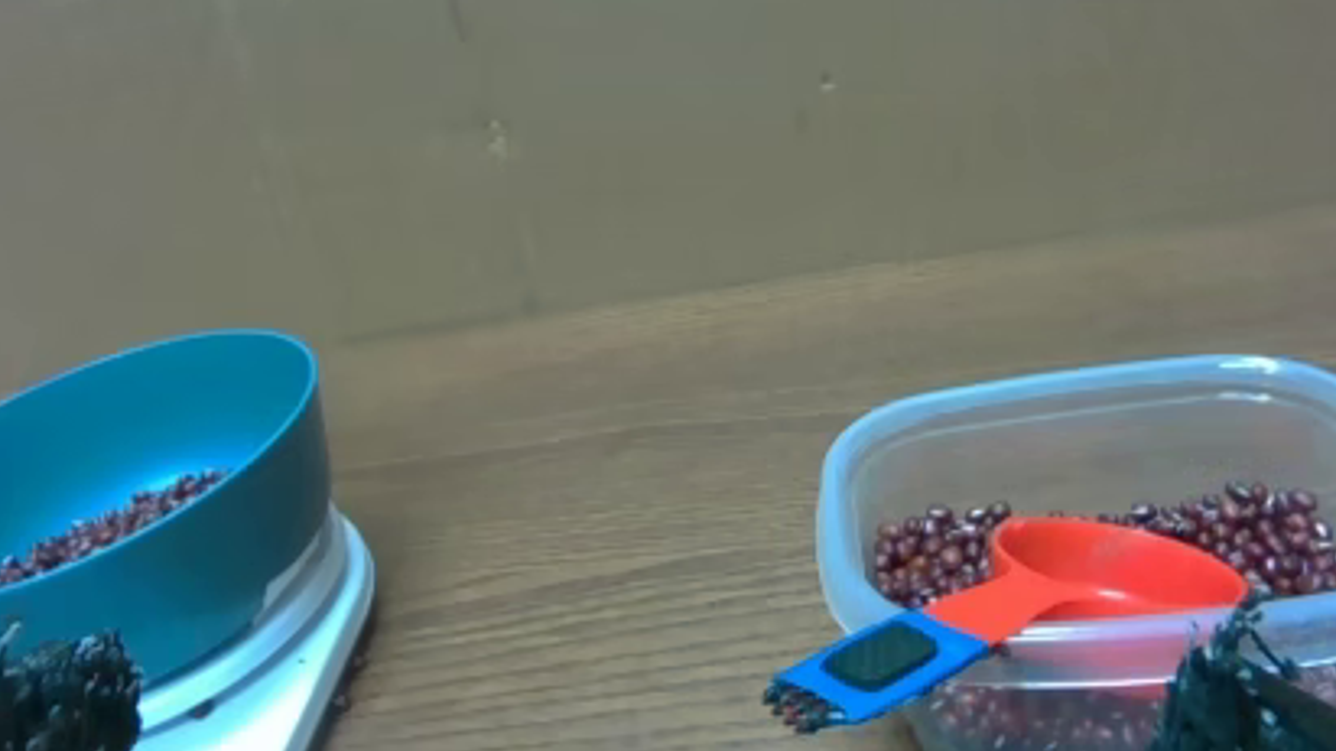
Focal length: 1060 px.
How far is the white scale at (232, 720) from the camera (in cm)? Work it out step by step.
Actual span: about 5.1 cm
Opposite edges: (169, 679), (307, 745)
Span in the image = sqrt((307 - 169)^2 + (745 - 679)^2) = 153 px
Depth = focal length * actual span / span in the image = 1060 * 5.1 / 153 = 35.3 cm
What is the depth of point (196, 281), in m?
0.684
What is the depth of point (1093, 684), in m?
0.241
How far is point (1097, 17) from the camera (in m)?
0.550
